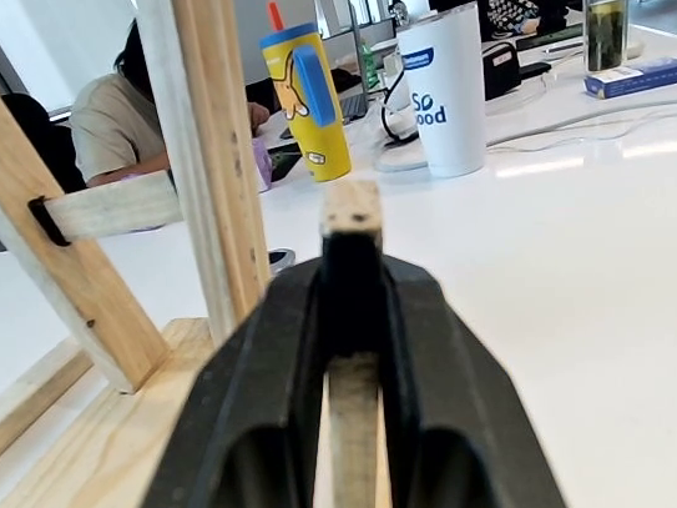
point (134, 214) depth from viewpoint = 0.19 metres.
point (134, 214) / point (382, 167) distance = 0.41 metres.
proximity winner point (382, 167) vs point (582, 362) = Point (582, 362).
lens-to-point (542, 352) distance = 0.20 metres.
Euclidean distance point (134, 415) to point (161, 106) = 0.18 metres.
point (161, 106) z distance from camera = 0.14 metres.
range to point (134, 415) = 0.22 metres.
